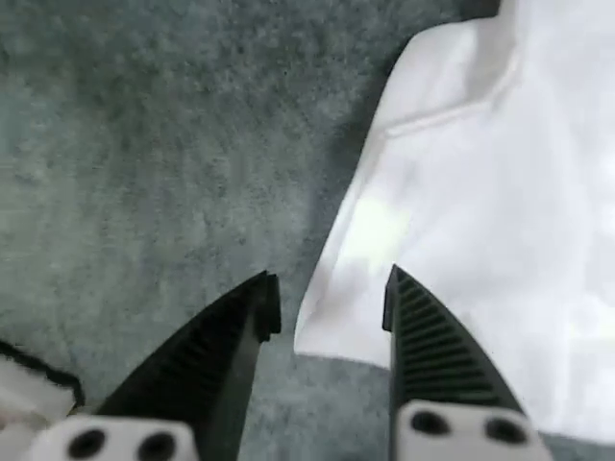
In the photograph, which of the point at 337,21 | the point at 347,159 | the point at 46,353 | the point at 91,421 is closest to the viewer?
the point at 91,421

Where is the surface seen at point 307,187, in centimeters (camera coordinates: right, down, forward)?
(0.1, -1.3, 15.3)

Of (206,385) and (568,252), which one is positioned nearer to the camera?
(206,385)

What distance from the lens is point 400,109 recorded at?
5.23 inches

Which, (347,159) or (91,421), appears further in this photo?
(347,159)

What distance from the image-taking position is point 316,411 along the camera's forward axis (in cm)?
21.4

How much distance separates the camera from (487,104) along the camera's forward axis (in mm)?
128

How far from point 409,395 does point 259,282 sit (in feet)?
0.188

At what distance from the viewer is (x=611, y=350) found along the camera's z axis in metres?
0.164

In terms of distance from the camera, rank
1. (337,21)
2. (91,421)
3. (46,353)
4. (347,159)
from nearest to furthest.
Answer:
(91,421) < (337,21) < (347,159) < (46,353)

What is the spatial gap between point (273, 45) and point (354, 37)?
0.024m

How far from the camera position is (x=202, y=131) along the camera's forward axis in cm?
14.6

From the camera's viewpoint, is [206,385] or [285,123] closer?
[206,385]

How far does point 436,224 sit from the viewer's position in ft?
0.488

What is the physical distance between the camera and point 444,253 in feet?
0.495

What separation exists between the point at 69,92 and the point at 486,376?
0.146 m

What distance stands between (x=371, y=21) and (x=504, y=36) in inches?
1.44

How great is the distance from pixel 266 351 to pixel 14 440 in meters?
0.123

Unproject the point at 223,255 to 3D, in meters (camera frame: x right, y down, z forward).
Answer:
(-0.031, 0.012, 0.172)

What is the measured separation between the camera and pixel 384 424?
0.701 feet

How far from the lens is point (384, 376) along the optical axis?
19.6 centimetres

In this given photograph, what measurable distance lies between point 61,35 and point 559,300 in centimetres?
18.8

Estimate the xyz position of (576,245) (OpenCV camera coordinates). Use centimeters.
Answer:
(9.1, 0.7, 14.7)
